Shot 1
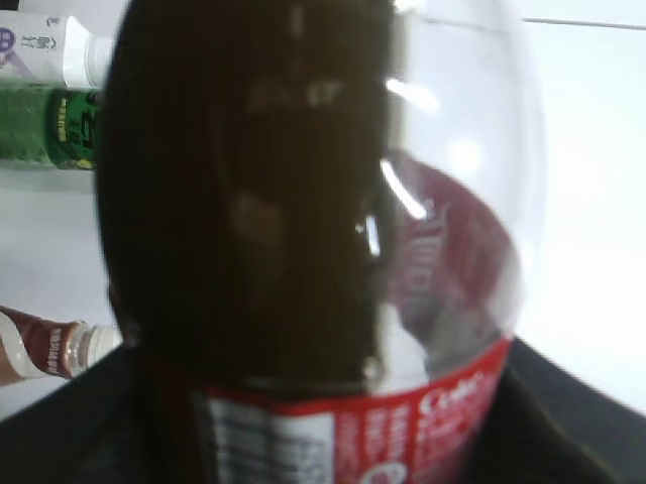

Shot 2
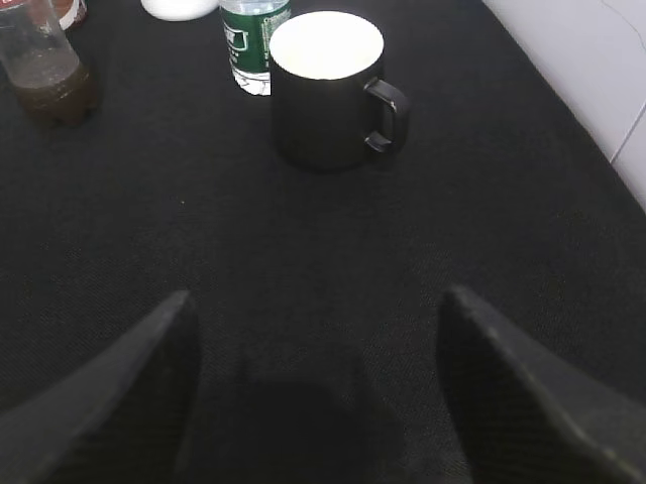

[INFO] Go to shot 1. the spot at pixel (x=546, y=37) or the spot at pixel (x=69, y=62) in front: the spot at pixel (x=69, y=62)
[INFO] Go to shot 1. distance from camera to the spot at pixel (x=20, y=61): 0.392 metres
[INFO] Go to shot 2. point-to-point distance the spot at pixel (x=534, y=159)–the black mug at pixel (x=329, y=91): 0.159 metres
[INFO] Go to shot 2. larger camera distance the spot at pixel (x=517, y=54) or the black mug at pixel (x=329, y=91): the spot at pixel (x=517, y=54)
